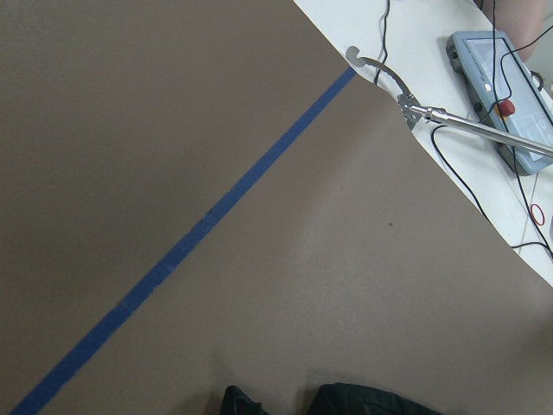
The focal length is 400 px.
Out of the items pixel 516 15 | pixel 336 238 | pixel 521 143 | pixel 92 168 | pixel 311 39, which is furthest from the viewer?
pixel 516 15

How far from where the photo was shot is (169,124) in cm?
28.2

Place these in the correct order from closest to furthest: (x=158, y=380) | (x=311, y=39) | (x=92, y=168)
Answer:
(x=158, y=380)
(x=92, y=168)
(x=311, y=39)

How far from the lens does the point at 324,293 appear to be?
0.984ft

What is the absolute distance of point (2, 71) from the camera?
0.775ft

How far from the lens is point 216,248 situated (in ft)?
0.879

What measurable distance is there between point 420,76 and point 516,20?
1.295ft

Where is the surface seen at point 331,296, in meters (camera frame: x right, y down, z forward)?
(0.041, 0.065, 0.302)

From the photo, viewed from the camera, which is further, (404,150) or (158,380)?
(404,150)

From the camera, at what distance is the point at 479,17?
2.922 ft

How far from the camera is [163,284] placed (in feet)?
0.796

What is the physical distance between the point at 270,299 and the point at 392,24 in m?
0.600

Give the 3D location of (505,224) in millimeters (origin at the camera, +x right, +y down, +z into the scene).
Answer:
(380, 24, 667)

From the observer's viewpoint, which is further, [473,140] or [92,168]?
[473,140]

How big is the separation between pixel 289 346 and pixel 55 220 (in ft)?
0.539

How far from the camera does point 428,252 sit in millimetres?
375

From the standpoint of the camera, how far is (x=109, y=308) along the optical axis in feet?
0.733

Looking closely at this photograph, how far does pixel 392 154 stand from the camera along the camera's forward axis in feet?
1.303

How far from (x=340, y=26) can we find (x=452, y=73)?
0.264 m

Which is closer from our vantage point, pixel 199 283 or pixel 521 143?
pixel 199 283

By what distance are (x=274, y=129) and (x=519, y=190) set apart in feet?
1.952

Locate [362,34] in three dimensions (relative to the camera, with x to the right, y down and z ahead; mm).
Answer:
(135, -278, 636)

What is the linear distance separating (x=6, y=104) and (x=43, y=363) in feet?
0.483
